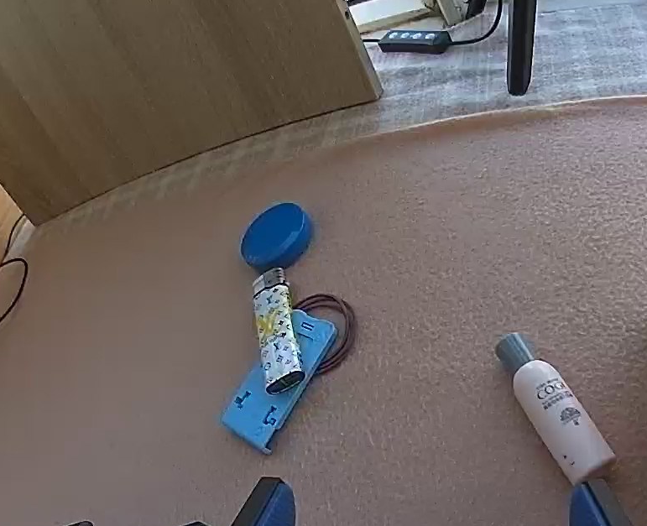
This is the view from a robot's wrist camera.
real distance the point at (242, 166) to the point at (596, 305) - 311 millimeters
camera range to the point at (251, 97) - 428 millimeters
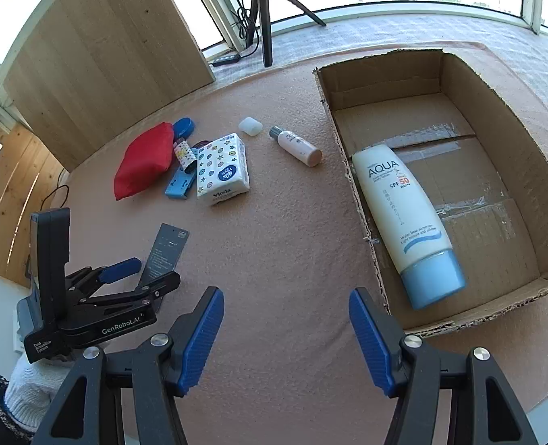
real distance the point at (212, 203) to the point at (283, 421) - 224 millimeters
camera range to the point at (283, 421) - 154 millimeters
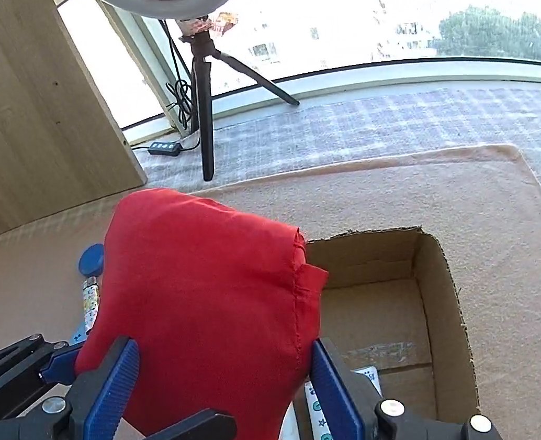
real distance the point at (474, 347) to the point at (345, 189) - 213 millimeters
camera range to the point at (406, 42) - 458 millimeters
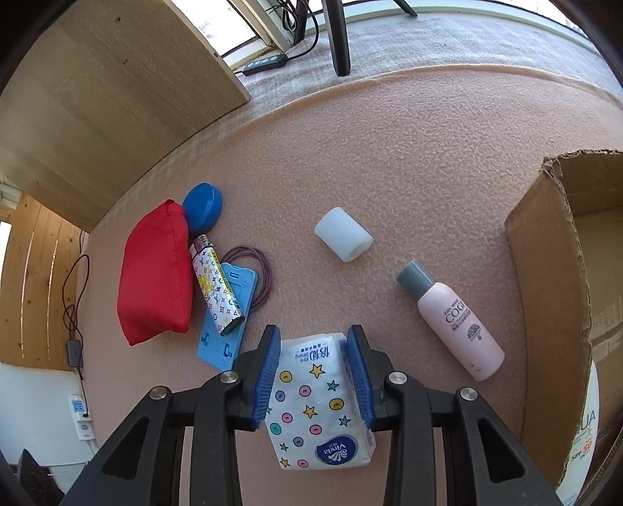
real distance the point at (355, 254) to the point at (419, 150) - 83 millimeters
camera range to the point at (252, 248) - 165 millimeters
